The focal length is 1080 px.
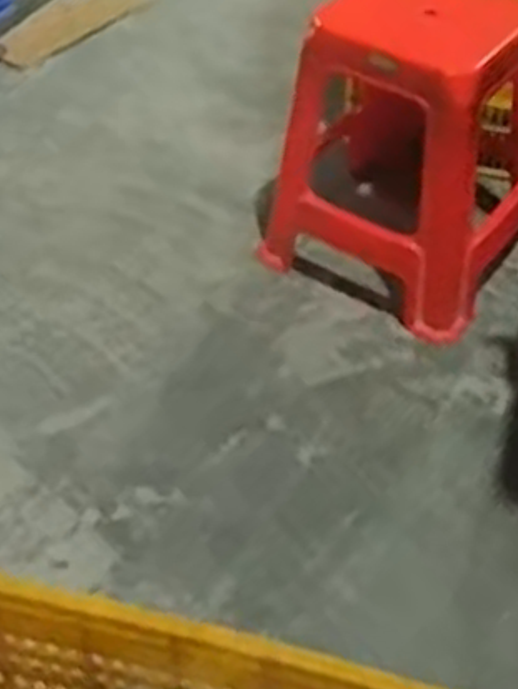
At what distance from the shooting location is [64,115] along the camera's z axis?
2.282m

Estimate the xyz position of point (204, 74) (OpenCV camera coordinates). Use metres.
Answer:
(-0.125, -0.593, 2.354)

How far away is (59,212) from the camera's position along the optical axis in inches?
74.98

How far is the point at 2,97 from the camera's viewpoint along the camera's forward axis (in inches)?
87.27

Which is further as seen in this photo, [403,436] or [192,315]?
[192,315]

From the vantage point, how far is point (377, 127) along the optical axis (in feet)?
6.415

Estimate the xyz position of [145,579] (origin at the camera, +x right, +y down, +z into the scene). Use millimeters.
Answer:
(-132, 279, 1416)

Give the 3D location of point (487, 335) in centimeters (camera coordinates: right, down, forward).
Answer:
(36.1, -1.2, 170.9)

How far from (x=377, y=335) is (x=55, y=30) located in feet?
3.711

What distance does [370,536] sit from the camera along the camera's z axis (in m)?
1.466

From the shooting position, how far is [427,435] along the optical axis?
1.575 metres

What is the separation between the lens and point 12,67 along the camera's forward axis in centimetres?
224.4

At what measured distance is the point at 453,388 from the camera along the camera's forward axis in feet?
5.364

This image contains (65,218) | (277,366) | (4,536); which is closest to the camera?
(4,536)

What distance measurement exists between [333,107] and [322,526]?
80.6 cm

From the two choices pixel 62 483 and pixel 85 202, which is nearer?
pixel 62 483

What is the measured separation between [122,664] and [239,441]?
1.732ft

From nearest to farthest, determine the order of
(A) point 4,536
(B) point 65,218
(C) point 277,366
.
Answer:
(A) point 4,536 < (C) point 277,366 < (B) point 65,218

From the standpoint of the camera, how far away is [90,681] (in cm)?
111.2

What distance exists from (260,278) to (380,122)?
0.390 m

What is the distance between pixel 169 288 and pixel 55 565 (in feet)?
1.697

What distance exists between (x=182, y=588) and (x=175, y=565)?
0.034 m

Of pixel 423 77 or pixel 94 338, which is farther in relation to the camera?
pixel 94 338
